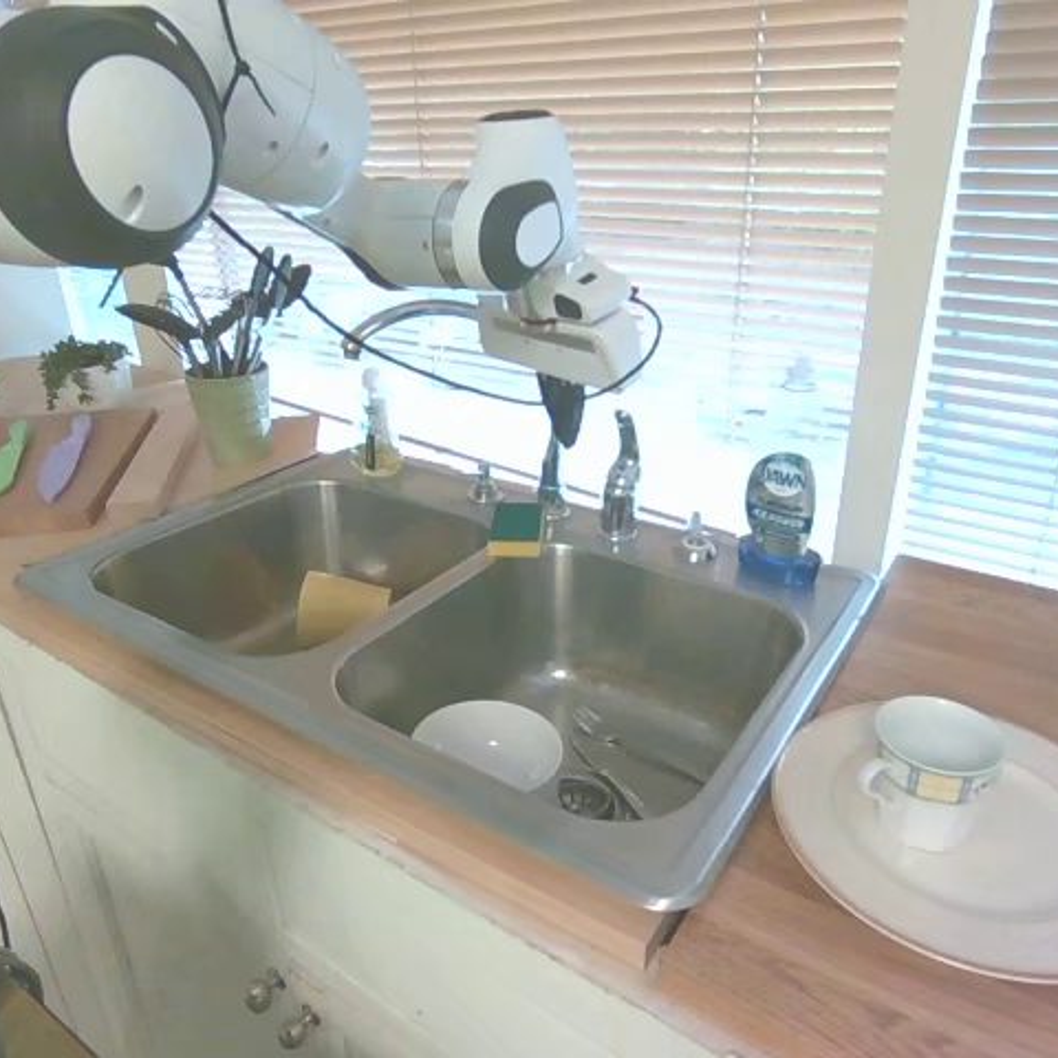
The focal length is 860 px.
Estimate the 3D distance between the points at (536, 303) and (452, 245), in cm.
12.8
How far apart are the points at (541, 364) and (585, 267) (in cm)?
11.3
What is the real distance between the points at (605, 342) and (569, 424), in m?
0.143
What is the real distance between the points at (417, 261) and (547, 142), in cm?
15.0
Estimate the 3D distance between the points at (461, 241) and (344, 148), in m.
0.181
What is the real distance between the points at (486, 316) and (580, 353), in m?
0.133
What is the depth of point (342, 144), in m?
0.521
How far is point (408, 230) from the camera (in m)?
0.721
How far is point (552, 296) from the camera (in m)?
0.793
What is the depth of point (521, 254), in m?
0.708
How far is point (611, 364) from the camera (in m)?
0.806
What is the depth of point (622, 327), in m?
0.805
